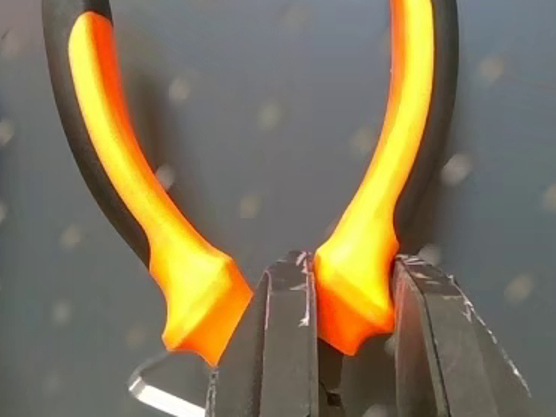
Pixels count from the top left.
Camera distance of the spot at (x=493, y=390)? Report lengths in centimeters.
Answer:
8.1 cm.
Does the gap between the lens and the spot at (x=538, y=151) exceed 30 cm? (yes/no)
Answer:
No.
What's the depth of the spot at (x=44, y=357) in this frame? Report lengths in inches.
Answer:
7.5 in.
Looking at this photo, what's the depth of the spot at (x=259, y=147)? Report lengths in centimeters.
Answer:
16.2 cm.
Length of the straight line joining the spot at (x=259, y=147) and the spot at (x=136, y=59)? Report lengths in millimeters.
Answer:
41 mm.
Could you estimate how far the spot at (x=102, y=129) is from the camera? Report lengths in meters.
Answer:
0.121 m.
